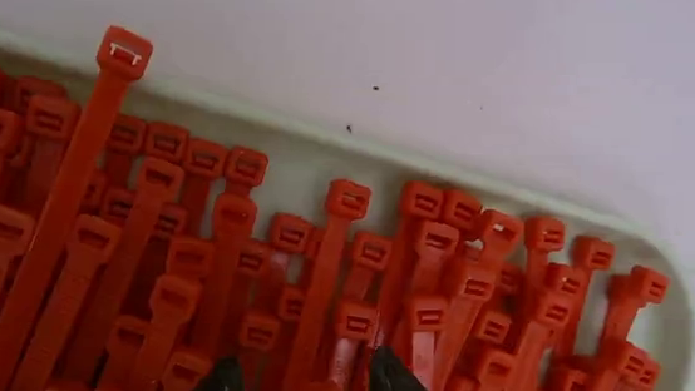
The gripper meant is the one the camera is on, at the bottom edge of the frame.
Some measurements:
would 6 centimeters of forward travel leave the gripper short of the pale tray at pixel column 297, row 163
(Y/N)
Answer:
N
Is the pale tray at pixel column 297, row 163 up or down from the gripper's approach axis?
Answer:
up
